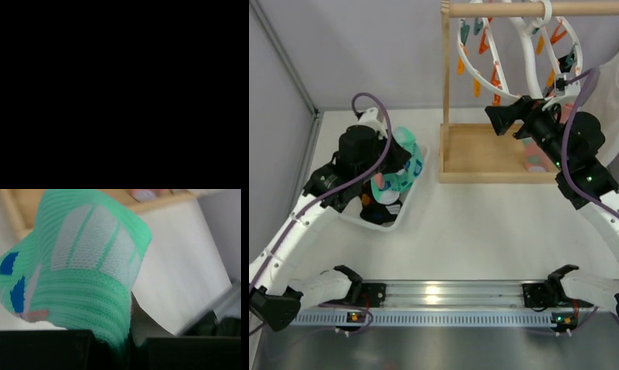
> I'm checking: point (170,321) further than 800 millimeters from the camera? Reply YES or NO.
NO
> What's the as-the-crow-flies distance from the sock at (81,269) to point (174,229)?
587 millimeters
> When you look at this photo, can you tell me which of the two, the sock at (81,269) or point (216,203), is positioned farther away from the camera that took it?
point (216,203)
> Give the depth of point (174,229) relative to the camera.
614 millimeters
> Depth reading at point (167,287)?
564 millimeters
